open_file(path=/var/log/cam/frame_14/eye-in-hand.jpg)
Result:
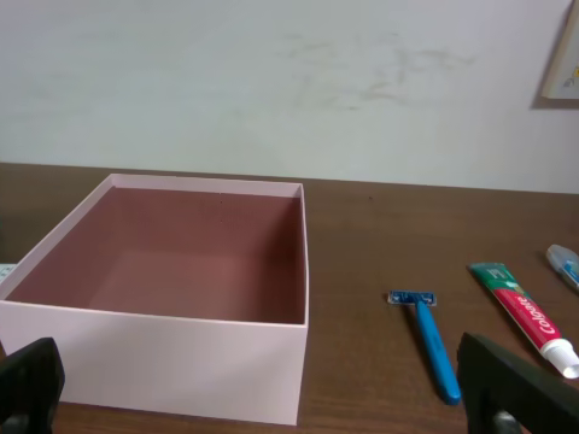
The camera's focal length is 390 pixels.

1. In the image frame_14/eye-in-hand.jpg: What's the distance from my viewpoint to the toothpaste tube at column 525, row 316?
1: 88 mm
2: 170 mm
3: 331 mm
3
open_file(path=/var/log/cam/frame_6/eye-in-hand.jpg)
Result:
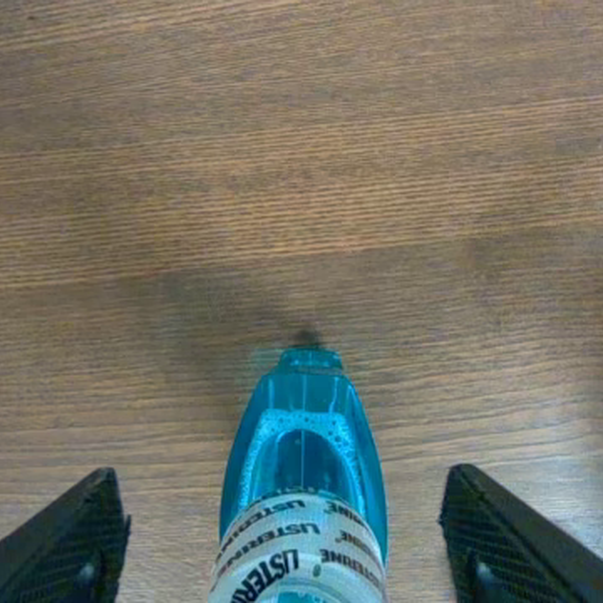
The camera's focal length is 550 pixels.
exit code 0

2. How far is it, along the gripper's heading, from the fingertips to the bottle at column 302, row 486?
10 mm
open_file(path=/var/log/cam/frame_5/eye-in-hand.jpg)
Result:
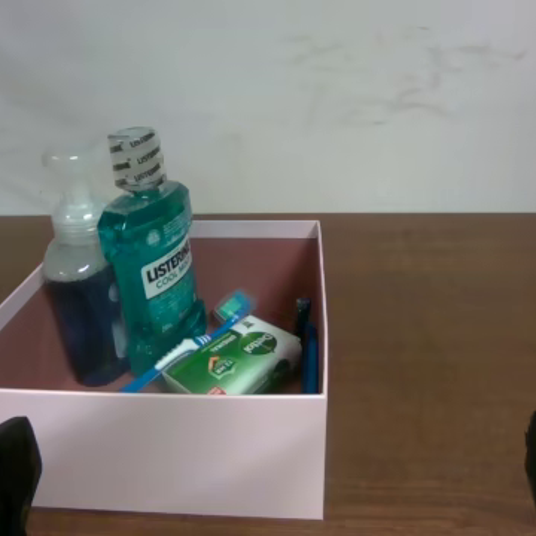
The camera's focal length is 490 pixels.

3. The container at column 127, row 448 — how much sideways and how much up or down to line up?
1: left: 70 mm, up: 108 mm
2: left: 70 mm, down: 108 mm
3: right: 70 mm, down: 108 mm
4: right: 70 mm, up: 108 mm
2
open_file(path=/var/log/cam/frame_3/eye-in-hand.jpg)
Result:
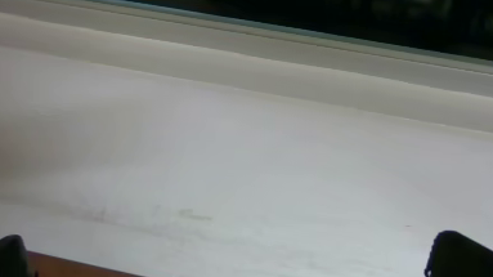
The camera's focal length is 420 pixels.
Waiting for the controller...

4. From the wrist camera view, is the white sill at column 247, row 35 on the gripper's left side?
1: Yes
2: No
2
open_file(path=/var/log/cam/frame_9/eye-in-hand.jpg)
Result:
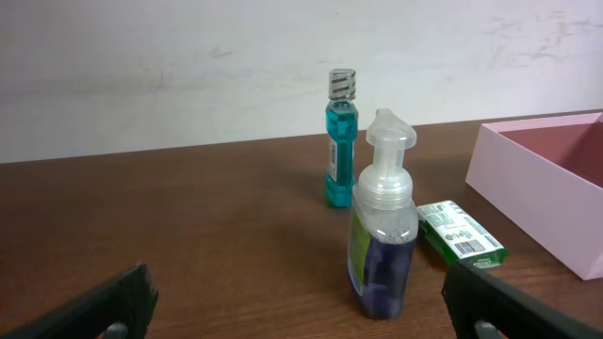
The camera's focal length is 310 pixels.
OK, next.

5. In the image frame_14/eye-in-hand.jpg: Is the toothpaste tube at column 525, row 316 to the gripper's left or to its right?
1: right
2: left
1
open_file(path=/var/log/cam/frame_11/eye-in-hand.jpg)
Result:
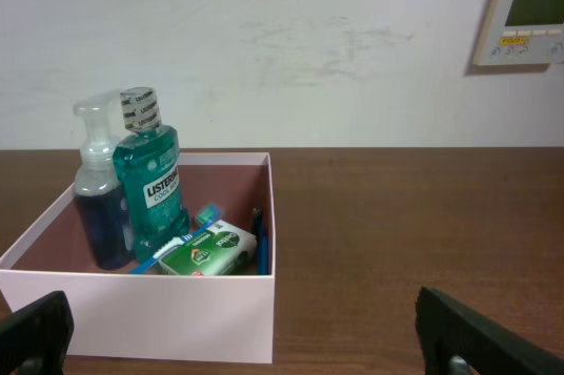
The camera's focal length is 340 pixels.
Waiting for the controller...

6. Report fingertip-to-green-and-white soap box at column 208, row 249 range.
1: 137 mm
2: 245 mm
2
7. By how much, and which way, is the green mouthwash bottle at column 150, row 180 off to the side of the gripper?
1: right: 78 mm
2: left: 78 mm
2
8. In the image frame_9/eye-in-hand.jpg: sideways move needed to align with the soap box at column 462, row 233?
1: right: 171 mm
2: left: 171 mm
1
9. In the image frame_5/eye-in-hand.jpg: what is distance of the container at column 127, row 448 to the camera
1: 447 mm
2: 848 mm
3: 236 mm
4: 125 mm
3
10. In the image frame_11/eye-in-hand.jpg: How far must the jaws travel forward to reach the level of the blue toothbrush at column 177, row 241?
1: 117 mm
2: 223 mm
2
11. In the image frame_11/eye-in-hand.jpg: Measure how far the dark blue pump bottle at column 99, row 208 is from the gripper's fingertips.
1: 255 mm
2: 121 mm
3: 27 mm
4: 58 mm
1
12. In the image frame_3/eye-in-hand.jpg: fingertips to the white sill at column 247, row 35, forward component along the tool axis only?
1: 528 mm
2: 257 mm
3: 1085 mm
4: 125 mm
2
